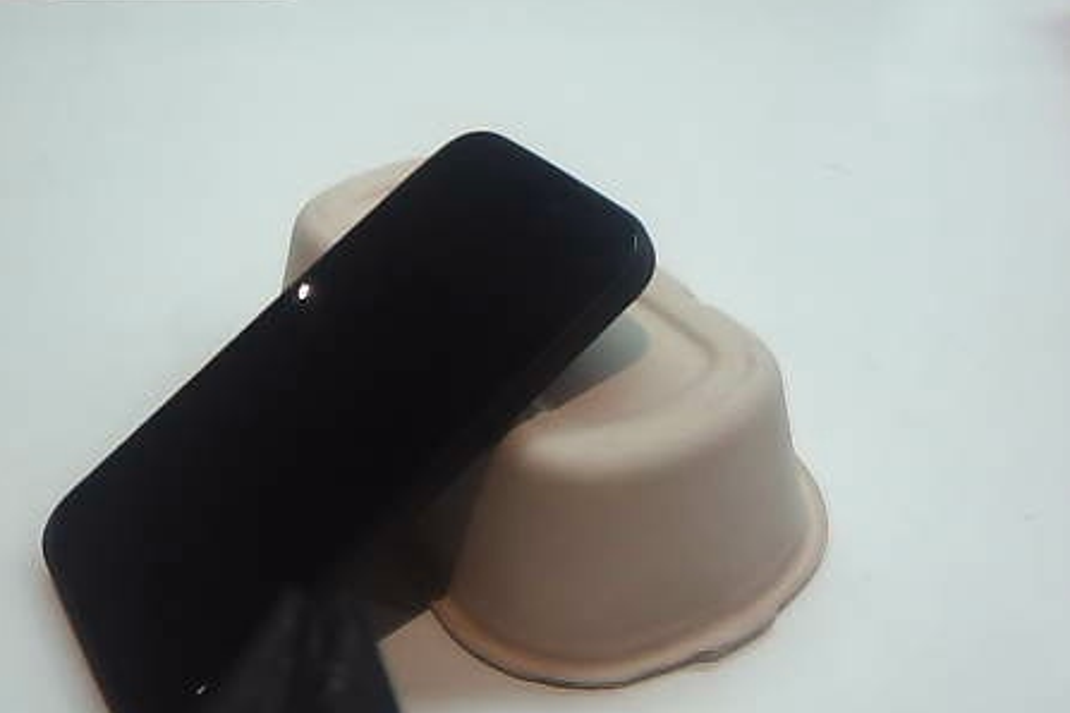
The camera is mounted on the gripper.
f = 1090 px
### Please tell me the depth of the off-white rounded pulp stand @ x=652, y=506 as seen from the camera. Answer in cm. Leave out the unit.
25

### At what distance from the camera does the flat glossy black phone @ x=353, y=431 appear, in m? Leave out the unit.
0.25

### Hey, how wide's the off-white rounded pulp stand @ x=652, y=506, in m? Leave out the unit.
0.10

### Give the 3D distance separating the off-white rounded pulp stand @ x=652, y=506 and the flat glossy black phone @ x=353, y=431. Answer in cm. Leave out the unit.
7

